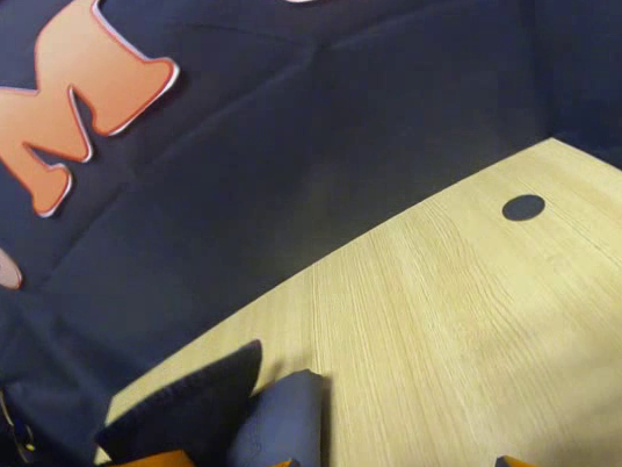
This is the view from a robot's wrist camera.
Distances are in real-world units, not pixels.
Point <562, 72> lies at a distance from point <429, 151> of about 241 mm.
Measured from the camera, point <429, 151> sits behind point <354, 332> by 91 mm.
The estimated depth of point <562, 72> from the camera is 391 mm.
